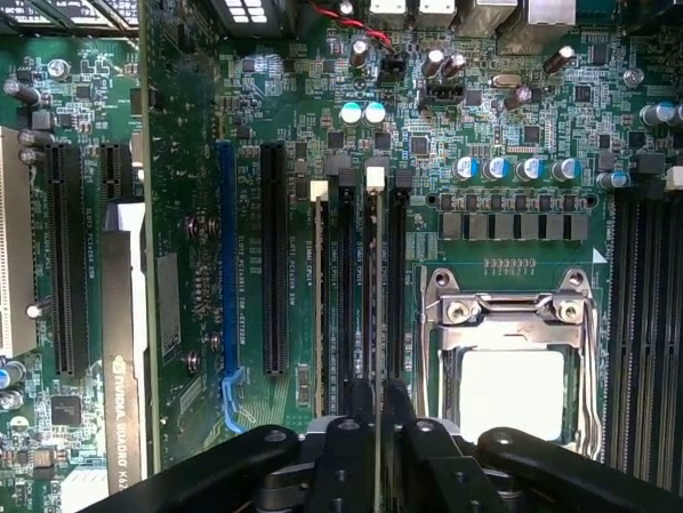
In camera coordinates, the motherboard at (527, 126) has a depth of 7.1 inches.
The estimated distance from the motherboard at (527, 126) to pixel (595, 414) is 4.8 inches.
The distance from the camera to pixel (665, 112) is 6.9 inches.
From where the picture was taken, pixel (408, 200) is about 6.8 inches away.
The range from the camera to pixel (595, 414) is 7.3 inches.
